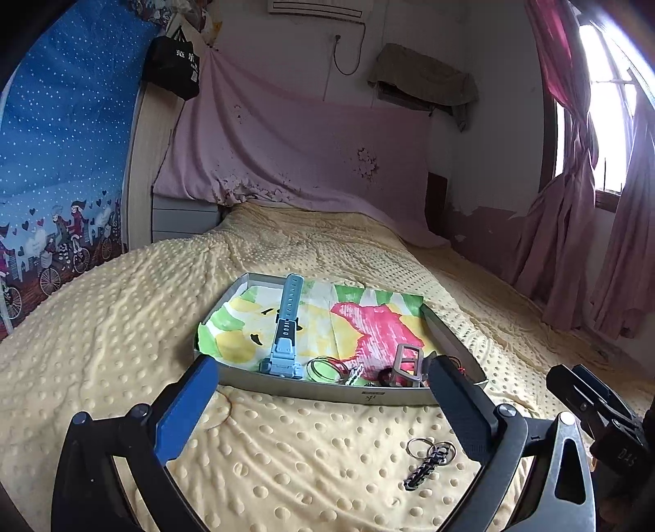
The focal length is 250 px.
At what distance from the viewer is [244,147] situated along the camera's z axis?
1252mm

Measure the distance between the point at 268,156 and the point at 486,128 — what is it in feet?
4.683

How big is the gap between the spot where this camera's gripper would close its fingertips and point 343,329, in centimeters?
25.5

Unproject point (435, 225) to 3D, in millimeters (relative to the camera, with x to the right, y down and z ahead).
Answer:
(807, -431, 1662)

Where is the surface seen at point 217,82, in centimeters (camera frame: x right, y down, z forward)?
(-69.6, -133.6, 114.1)

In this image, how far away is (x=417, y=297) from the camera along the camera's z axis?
467 millimetres

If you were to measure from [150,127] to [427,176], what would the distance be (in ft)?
5.788

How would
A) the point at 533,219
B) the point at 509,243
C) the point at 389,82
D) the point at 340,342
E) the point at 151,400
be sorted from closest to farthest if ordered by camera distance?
the point at 151,400 < the point at 340,342 < the point at 533,219 < the point at 509,243 < the point at 389,82

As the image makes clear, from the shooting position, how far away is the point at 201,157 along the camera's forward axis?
1.126 metres

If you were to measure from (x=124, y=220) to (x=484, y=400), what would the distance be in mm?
1382

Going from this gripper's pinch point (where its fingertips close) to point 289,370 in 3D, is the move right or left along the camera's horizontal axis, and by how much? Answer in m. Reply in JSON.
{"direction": "left", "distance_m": 0.030}

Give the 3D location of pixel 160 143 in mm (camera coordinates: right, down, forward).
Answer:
(-908, -792, 1018)

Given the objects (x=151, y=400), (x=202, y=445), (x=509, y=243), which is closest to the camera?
(x=202, y=445)

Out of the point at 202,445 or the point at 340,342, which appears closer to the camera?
the point at 202,445

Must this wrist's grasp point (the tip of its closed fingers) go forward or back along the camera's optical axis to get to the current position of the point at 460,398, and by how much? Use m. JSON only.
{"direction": "back", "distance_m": 0.056}

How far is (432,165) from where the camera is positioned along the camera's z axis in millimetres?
1564

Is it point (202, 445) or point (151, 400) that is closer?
point (202, 445)

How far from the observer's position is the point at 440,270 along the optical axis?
1077mm

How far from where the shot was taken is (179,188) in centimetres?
109.1

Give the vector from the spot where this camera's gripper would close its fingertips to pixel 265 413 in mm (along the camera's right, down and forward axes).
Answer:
(-51, 78, 66)

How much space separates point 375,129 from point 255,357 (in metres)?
1.703

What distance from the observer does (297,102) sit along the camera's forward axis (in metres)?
1.348

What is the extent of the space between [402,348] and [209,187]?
1.210m

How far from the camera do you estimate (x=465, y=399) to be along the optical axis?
7.1 centimetres

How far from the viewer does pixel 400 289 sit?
22.95 inches

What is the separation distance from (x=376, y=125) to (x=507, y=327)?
1.503m

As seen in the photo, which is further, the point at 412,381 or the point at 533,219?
the point at 533,219
